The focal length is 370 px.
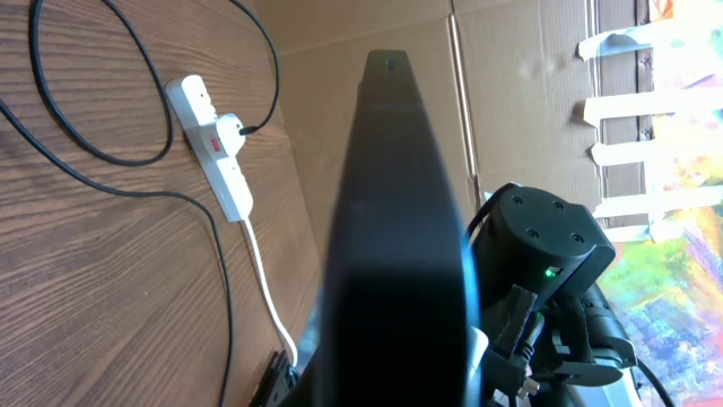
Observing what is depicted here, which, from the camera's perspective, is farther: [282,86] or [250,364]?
[282,86]

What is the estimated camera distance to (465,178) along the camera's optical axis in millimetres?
924

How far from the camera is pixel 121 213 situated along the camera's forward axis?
34.2 centimetres

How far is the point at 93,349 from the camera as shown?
0.944 ft

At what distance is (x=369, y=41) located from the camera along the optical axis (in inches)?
33.69

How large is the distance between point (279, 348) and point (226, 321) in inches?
7.11

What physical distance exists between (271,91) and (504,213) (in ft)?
2.478

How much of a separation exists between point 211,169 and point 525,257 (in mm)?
424

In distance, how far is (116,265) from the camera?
0.325 meters

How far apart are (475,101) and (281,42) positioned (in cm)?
48.1

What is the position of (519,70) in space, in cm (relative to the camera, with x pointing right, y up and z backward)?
(36.3, 31.0, -84.7)

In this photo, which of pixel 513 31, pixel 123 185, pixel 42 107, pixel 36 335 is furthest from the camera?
pixel 513 31

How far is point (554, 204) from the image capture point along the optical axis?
223 mm

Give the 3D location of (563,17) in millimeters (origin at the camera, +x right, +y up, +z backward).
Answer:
(447, 416, -810)

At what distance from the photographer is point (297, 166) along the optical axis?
94.5 cm

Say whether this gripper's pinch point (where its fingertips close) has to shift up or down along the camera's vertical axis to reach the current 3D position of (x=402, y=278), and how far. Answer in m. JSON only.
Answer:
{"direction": "up", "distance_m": 0.024}

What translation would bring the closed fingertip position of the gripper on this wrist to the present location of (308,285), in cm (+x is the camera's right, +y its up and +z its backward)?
(-12.5, -15.7, -76.8)

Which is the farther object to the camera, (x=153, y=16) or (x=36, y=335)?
(x=153, y=16)

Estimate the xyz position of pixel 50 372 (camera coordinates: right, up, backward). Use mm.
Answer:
(-217, -117, -253)

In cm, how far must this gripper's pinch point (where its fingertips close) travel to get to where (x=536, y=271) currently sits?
14.2

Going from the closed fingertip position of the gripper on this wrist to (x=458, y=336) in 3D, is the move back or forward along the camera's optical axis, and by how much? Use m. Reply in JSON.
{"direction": "back", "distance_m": 0.049}

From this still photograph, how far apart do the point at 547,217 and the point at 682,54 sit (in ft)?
3.008

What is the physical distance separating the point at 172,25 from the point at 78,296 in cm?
37.3

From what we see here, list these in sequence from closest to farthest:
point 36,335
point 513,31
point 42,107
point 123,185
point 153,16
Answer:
point 36,335, point 42,107, point 123,185, point 153,16, point 513,31

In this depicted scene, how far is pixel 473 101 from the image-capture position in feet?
2.864

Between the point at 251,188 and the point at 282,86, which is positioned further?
the point at 282,86

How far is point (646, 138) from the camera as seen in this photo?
86.7 cm
